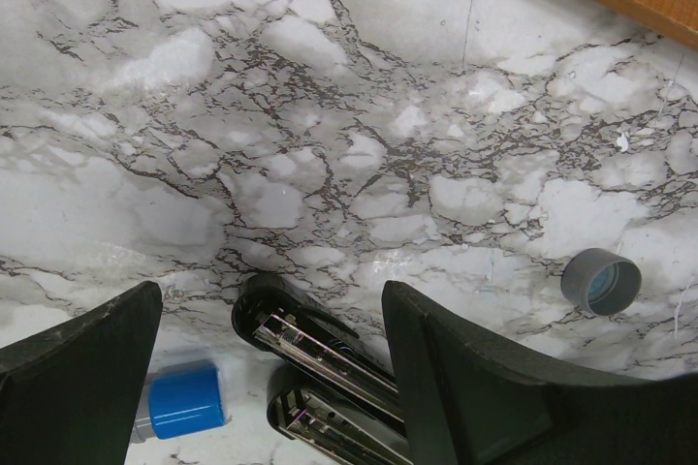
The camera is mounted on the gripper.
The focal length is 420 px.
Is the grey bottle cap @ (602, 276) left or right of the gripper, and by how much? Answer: Looks like 17.4 cm right.
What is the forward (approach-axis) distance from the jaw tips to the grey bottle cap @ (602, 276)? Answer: 4.5 cm from the fingertips.
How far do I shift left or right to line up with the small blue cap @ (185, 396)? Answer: Roughly 4.1 cm left.
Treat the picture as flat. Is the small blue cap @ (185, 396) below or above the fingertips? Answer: The small blue cap @ (185, 396) appears below the fingertips in the picture.
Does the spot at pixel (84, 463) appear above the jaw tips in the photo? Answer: No.
